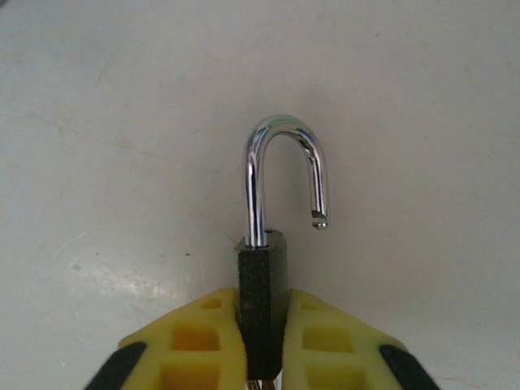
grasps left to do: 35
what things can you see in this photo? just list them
an open padlock, yellow gripper fingers, a pale surface

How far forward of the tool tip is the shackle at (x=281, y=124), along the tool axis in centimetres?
1.0 cm.

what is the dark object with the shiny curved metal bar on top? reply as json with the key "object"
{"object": "padlock"}

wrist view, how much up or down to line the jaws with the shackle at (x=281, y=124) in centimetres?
5.2 cm up.

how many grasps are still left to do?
35 grasps

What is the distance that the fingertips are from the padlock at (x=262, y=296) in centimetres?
2.2 cm.

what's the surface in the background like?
plain, pale grey, with a few faint marks

